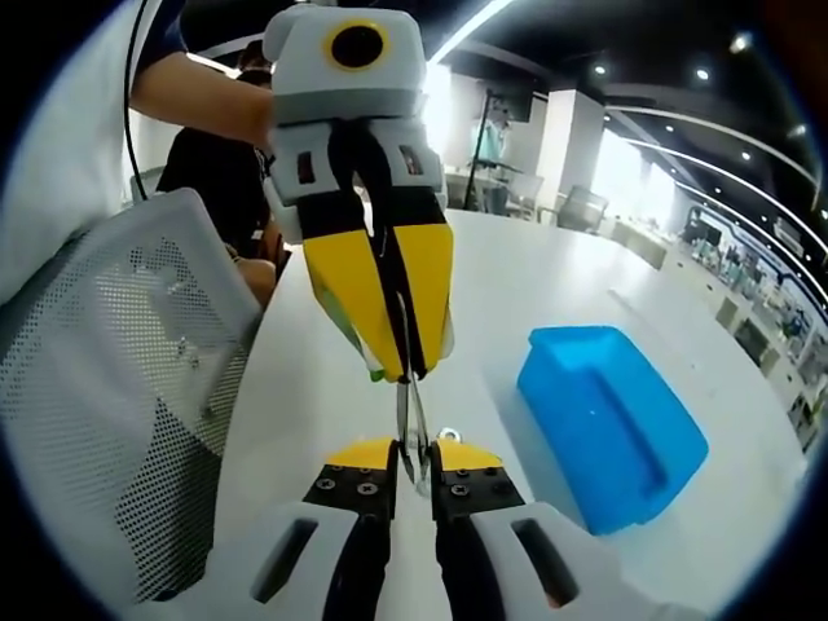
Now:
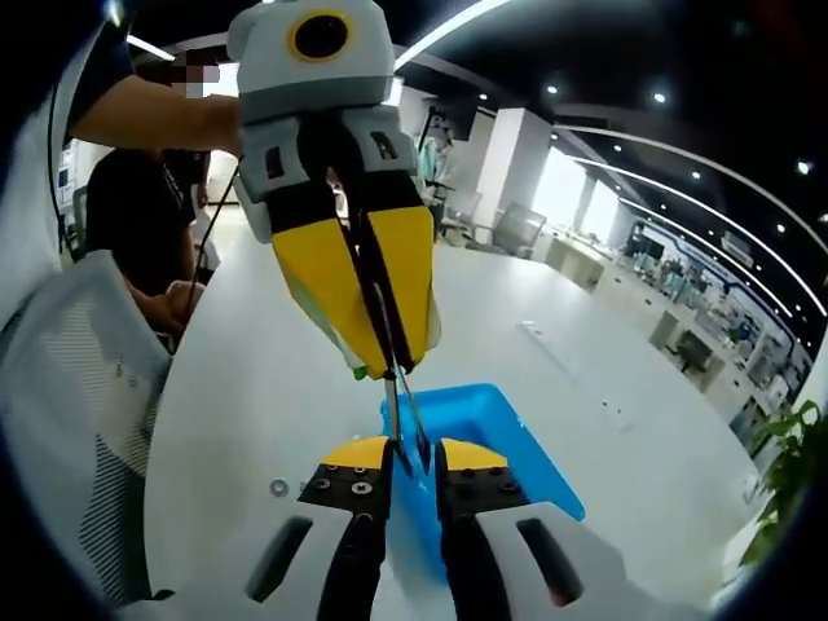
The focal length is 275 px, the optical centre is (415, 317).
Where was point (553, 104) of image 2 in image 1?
[602, 84]
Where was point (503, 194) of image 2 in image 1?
[563, 178]
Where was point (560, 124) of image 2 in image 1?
[611, 105]
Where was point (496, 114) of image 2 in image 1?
[547, 97]
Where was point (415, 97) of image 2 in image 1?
[468, 81]
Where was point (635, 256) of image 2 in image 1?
[694, 243]
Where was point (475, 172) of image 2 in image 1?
[534, 156]
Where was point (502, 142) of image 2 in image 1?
[557, 125]
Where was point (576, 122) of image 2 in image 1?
[626, 102]
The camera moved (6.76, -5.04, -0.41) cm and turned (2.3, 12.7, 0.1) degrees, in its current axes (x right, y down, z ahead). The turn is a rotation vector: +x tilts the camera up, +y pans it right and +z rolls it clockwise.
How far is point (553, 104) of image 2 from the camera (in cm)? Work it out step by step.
Same point in image 1: (602, 84)
Lens distortion: too large to triangulate
Depth ~ 261.9 cm
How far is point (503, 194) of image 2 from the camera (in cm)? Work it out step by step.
Same point in image 1: (563, 178)
Lens distortion: too large to triangulate
Depth ~ 372.5 cm
